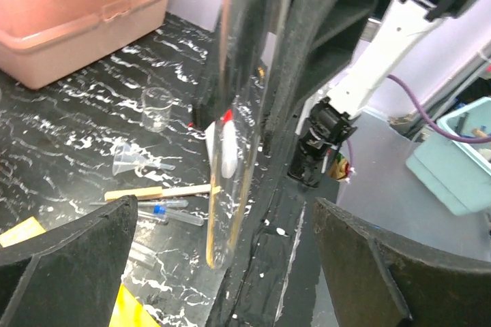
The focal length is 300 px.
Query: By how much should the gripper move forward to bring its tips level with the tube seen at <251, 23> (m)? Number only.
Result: 0.010
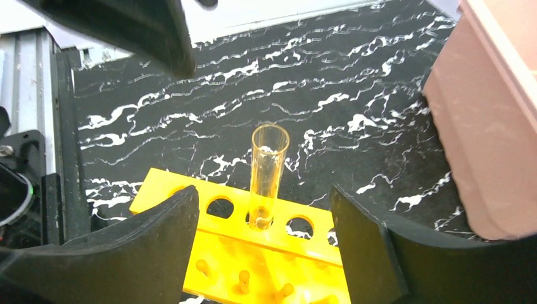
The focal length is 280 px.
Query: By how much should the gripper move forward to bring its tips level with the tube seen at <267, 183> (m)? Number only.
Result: 0.009
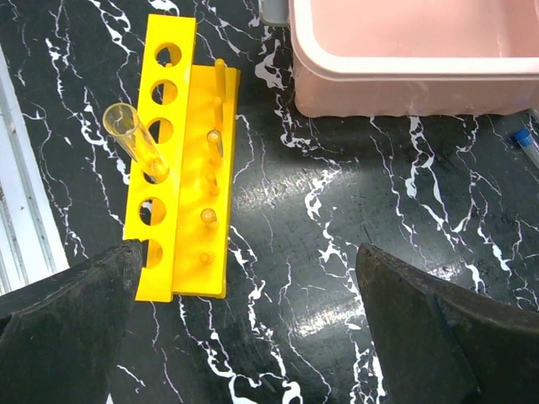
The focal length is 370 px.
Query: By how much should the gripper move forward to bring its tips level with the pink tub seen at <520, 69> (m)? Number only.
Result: 0.147
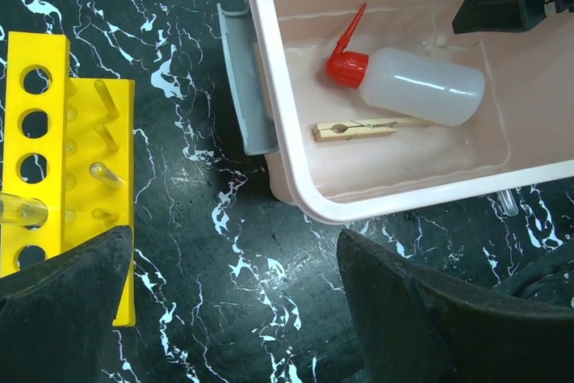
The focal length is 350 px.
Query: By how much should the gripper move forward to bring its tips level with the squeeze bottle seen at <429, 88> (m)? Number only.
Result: 0.208
